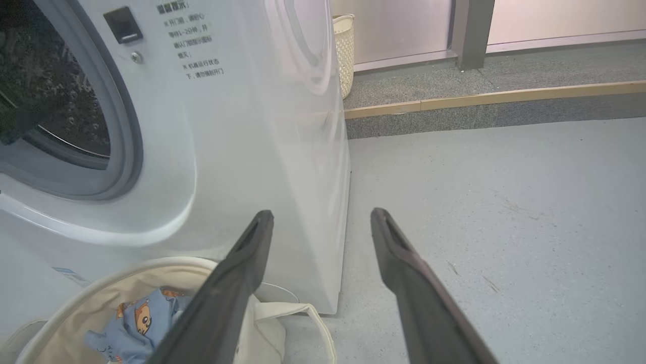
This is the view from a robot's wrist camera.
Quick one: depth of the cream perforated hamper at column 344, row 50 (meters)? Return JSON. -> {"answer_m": 0.813}
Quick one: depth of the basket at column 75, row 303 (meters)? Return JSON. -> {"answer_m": 0.333}
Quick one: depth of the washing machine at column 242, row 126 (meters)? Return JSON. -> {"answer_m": 0.203}
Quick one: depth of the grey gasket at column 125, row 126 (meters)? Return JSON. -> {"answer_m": 0.241}
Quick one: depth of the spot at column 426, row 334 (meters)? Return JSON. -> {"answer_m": 0.063}
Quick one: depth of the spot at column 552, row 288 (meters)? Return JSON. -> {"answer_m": 0.417}
